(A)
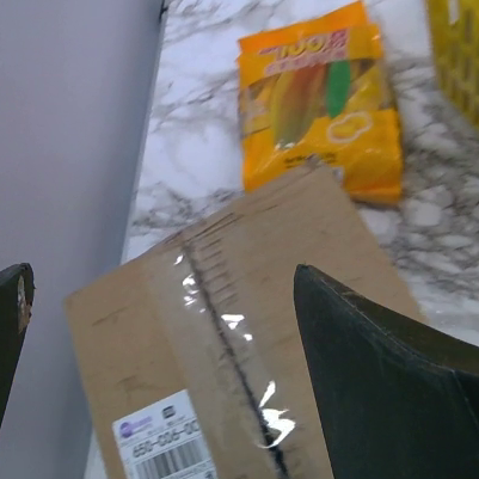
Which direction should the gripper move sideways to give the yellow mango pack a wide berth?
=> Left.
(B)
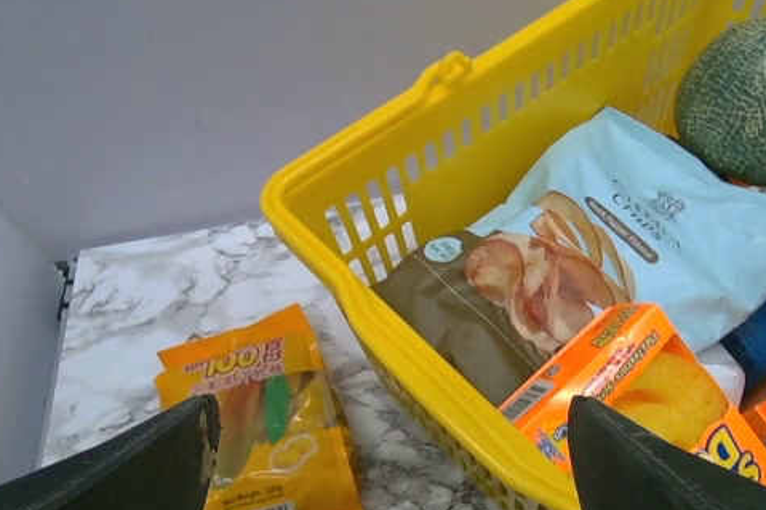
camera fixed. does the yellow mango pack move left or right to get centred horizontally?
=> Right.
